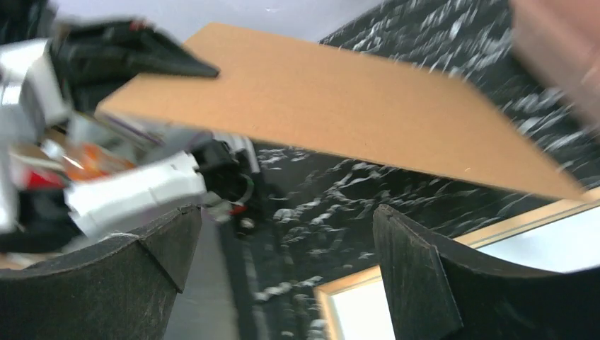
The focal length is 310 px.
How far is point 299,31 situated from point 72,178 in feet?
2.014

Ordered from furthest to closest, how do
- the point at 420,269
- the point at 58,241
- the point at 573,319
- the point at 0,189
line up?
the point at 58,241, the point at 0,189, the point at 420,269, the point at 573,319

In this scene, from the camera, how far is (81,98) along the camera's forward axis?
0.866 ft

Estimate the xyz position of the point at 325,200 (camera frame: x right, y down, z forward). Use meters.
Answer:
(0.045, 0.051, 0.564)

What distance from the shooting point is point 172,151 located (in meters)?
0.806

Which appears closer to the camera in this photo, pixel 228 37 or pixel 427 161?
pixel 427 161

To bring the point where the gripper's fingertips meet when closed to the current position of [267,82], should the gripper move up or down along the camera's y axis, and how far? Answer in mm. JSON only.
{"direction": "up", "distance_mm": 110}

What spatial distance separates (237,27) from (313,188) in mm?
302

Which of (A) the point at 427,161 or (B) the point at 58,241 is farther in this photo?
(B) the point at 58,241

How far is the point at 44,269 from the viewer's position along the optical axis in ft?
0.225

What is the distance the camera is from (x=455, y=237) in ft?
1.487

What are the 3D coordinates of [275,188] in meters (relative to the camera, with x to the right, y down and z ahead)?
(-0.050, 0.030, 0.621)

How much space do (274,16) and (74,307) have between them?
2.337ft

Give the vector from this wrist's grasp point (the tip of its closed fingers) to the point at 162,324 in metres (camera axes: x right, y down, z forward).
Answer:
(-0.040, 0.035, -0.043)

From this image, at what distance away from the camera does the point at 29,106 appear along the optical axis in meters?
0.234

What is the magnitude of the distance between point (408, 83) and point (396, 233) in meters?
0.334

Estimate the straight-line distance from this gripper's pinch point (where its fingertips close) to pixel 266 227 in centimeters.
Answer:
45.7

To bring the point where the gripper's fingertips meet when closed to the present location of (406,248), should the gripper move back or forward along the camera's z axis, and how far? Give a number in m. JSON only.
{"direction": "back", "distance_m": 0.049}

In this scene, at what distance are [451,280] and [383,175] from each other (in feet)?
1.568

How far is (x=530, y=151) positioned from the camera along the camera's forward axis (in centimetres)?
31.8

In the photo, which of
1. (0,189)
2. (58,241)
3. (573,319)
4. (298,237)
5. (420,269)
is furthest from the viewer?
(298,237)

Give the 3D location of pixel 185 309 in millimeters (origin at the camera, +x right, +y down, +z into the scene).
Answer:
(-226, 267, 596)

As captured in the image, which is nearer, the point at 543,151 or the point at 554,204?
the point at 554,204

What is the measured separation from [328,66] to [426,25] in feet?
1.206

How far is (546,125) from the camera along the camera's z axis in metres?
0.460

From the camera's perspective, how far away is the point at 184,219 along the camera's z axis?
0.126m

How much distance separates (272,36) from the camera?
43.0 centimetres
